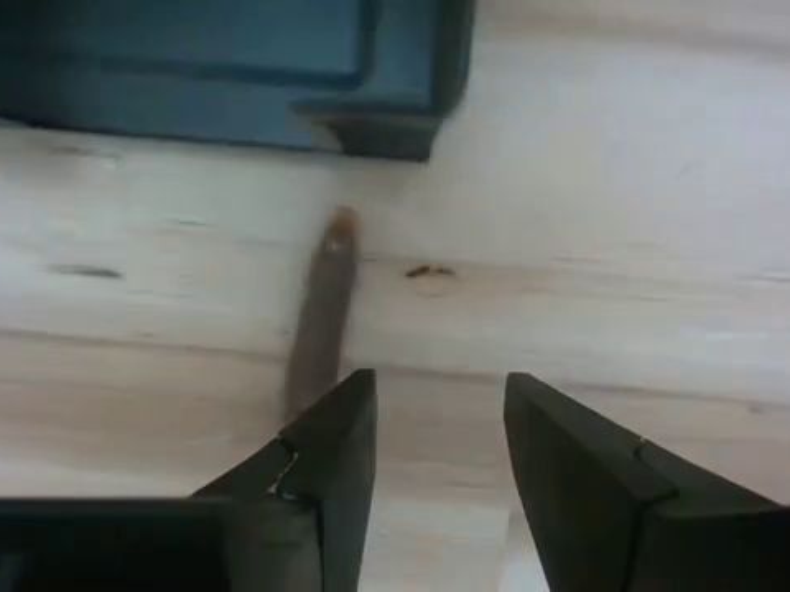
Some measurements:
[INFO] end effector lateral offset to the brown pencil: 2.7 cm to the left
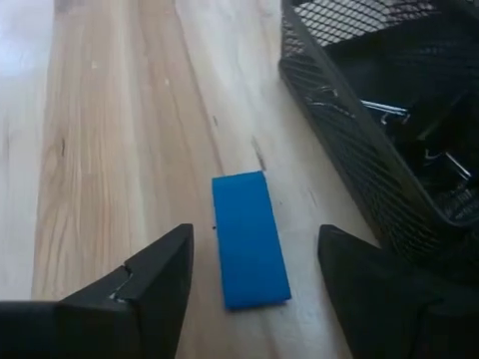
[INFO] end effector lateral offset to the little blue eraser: 0.3 cm to the left
